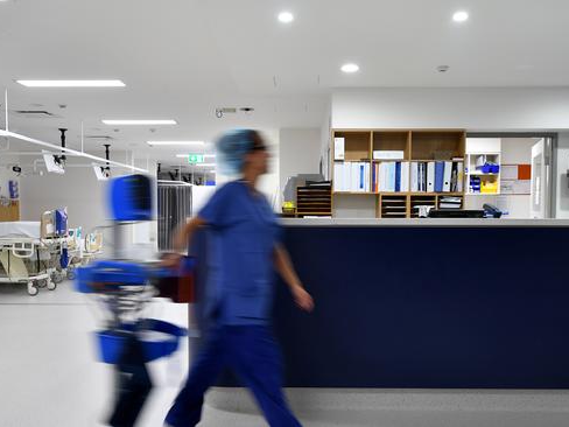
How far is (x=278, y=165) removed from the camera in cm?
945

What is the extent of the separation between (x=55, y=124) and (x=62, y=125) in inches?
5.5

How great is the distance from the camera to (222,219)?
1834 millimetres

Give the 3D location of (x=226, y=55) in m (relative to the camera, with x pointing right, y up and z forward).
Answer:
(-0.63, 1.72, 4.99)

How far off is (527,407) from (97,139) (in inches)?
436

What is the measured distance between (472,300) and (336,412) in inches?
39.5

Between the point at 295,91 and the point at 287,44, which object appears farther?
the point at 295,91

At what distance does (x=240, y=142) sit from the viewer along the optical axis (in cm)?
186

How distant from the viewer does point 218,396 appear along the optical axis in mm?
2621

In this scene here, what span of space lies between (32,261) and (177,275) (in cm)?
652

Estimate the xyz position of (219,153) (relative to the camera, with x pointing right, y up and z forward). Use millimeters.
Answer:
(-267, 249, 1894)

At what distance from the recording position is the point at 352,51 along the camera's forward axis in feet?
15.5

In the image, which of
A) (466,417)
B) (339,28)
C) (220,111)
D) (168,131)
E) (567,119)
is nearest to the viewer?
(466,417)

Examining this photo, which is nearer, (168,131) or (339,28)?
(339,28)

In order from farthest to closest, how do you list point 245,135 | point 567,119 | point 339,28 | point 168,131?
point 168,131 → point 567,119 → point 339,28 → point 245,135

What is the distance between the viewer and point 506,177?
8.57m

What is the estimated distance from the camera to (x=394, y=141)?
20.6 feet

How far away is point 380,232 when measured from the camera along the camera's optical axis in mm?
2600

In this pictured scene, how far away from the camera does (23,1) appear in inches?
155

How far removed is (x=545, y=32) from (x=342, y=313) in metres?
3.38

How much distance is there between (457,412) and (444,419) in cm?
13

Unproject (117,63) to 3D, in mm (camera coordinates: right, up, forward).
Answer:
(-2033, 1823, 5603)
